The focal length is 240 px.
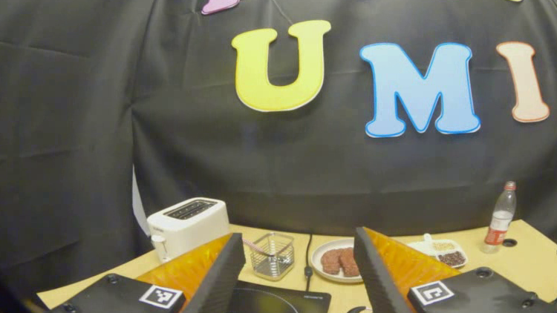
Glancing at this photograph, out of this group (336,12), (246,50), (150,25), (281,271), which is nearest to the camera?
(281,271)

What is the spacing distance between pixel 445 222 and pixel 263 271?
0.57 m

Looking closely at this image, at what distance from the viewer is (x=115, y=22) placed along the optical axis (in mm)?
713

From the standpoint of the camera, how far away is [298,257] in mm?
625

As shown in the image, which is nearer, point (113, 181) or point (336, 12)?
point (336, 12)

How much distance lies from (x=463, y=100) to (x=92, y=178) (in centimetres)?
131.2

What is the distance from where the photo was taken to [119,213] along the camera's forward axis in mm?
786

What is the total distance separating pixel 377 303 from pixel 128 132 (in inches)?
41.81

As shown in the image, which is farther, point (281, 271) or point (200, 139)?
point (200, 139)

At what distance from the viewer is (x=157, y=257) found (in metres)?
0.58

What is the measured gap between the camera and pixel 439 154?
590 mm

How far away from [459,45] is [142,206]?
1.48m

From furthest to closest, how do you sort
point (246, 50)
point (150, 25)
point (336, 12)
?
point (150, 25) → point (246, 50) → point (336, 12)

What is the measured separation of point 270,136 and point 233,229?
406 mm

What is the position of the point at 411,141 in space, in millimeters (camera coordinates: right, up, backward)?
(390, 42, -617)

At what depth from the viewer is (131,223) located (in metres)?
0.84

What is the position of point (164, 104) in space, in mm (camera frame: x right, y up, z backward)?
(-470, 226, -871)

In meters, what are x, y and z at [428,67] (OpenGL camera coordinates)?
(0.459, 0.296, -0.570)

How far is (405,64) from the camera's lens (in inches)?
23.27

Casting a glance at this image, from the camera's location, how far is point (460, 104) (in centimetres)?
55.3

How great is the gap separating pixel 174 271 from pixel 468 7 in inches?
40.80

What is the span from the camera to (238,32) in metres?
0.76

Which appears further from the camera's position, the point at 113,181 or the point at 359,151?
the point at 113,181
